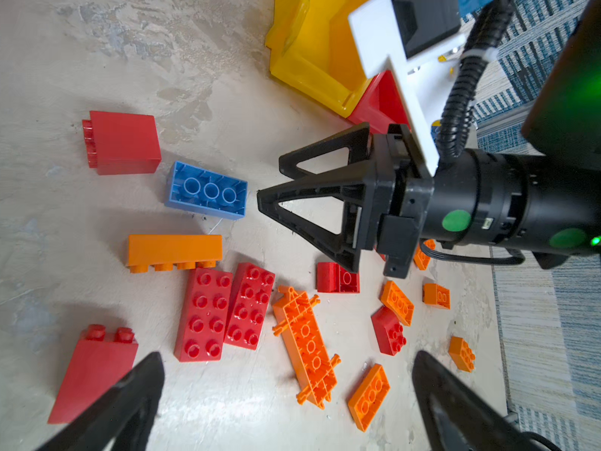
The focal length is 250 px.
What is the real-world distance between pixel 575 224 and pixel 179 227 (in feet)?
0.850

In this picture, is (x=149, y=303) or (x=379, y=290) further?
(x=379, y=290)

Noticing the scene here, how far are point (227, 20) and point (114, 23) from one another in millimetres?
114

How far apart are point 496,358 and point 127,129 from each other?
779 millimetres

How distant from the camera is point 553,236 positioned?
5.85 inches

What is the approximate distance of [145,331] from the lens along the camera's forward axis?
0.601 feet

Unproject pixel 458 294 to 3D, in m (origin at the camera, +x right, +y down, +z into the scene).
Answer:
(0.313, 0.129, 0.521)

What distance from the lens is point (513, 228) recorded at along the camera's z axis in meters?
0.152

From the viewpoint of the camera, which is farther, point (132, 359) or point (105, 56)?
point (105, 56)

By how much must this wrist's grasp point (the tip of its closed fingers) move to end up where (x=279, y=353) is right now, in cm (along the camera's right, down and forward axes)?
(-1.7, 6.9, 15.3)

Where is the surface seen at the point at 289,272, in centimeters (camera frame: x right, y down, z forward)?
(-1.3, 4.7, 27.1)

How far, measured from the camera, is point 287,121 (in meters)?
0.297

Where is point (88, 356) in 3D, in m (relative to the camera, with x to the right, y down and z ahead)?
(-0.121, 0.070, 0.139)

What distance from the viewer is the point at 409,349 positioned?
388 millimetres

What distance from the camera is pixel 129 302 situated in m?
0.179

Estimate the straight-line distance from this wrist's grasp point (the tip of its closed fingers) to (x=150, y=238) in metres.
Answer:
0.125

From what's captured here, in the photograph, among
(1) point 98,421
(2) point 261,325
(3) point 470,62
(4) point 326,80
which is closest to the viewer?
(1) point 98,421

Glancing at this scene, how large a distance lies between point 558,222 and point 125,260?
27.3cm

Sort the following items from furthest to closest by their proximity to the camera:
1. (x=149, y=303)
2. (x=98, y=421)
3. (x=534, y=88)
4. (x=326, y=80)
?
(x=534, y=88), (x=326, y=80), (x=149, y=303), (x=98, y=421)

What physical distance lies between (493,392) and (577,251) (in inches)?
22.31

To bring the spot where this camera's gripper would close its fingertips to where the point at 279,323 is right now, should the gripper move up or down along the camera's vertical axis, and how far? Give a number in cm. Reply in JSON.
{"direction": "down", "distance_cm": 4.0}

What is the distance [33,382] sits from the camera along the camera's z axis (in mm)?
144

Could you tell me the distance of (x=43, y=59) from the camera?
0.164 meters

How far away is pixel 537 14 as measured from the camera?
52.9 cm

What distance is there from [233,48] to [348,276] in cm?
27.0

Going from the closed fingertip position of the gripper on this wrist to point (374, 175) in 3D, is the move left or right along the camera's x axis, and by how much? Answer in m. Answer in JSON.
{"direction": "right", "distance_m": 0.043}

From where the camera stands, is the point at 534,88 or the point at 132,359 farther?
the point at 534,88
